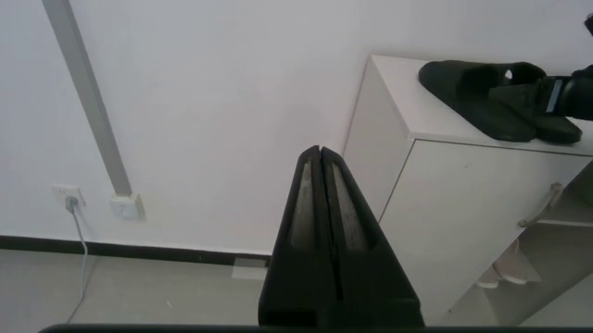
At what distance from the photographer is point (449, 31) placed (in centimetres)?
40.8

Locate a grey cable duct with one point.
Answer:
(88,102)

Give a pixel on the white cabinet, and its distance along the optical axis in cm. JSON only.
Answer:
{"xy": [435, 203], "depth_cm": 31.3}

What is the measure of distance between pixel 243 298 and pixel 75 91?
0.502 meters

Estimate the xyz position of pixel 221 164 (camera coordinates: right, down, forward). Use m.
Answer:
(-0.128, -0.009, 0.531)

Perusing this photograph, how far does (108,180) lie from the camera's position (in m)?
0.547

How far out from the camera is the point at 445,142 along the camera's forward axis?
0.263 m

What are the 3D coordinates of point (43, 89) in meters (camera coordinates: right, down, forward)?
(-0.368, -0.117, 0.439)

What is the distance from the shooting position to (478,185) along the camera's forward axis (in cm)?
29.9

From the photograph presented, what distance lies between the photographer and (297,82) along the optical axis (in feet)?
1.448

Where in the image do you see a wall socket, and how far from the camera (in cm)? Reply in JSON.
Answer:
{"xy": [64, 193], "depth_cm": 56.7}

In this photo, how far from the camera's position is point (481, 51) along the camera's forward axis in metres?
0.426

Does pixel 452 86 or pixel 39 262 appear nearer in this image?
pixel 452 86

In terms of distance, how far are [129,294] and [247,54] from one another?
1.827 ft

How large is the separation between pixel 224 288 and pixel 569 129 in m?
0.645

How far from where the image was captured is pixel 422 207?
1.034 feet

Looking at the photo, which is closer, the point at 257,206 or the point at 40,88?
the point at 40,88

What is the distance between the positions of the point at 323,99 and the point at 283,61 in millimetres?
82

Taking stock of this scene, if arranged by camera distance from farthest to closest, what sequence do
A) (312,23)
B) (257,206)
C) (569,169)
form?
(257,206), (312,23), (569,169)

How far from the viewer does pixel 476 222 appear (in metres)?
0.337
